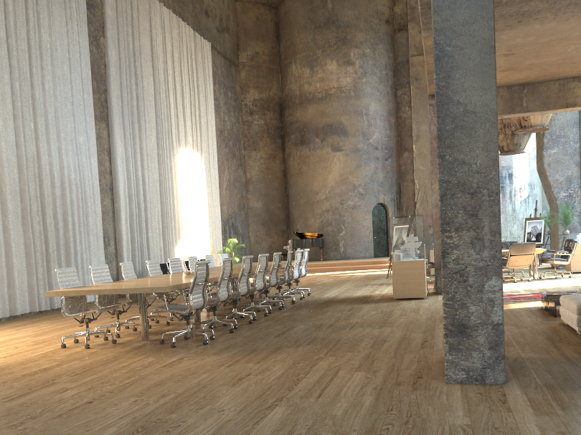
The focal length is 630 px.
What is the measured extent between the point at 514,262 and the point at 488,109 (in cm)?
1005

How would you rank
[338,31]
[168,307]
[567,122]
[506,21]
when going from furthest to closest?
[338,31]
[567,122]
[506,21]
[168,307]

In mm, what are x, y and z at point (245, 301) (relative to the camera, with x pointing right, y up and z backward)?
(-946, -1769, -13168)

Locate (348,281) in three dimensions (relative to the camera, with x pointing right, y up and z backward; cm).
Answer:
(164, -180, -1775)

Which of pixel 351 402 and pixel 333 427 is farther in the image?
pixel 351 402

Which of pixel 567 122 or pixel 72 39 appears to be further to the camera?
pixel 567 122

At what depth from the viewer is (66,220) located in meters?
13.8

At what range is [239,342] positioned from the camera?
7586 mm

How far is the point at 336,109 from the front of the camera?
2664cm

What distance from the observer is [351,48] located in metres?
26.7

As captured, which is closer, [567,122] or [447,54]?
[447,54]

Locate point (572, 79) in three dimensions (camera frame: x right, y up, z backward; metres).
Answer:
(5.08, 2.47, -12.00)

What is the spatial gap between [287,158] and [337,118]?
10.3 feet

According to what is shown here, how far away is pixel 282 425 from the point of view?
13.0 ft

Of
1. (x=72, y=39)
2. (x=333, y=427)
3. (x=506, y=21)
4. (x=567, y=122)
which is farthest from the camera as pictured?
(x=567, y=122)

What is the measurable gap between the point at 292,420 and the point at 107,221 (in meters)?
12.8

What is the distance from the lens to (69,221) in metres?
13.8

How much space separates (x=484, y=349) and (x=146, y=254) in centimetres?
1378

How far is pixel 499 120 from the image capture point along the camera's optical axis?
2072 cm

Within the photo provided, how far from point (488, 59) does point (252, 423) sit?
3174 mm

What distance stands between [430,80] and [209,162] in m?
12.7

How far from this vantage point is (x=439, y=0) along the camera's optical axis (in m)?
5.02

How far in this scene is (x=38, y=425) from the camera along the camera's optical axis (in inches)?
167
